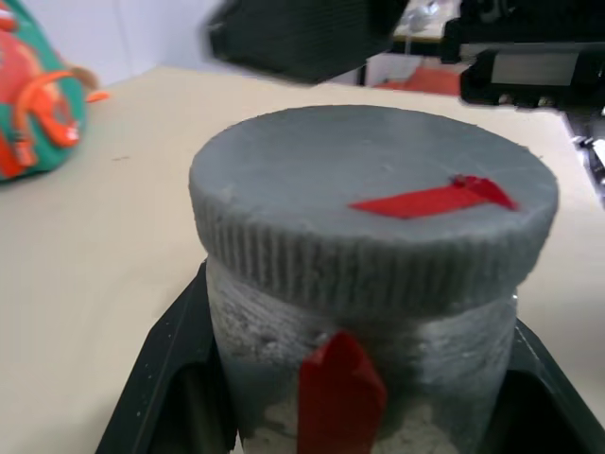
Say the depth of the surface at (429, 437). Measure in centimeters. 6 centimeters
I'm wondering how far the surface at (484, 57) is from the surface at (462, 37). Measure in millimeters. 8 millimeters
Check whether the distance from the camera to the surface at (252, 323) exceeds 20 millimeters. Yep
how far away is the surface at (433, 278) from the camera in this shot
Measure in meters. 0.05 meters
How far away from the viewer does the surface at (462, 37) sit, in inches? 4 inches
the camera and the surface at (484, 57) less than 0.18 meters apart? Yep
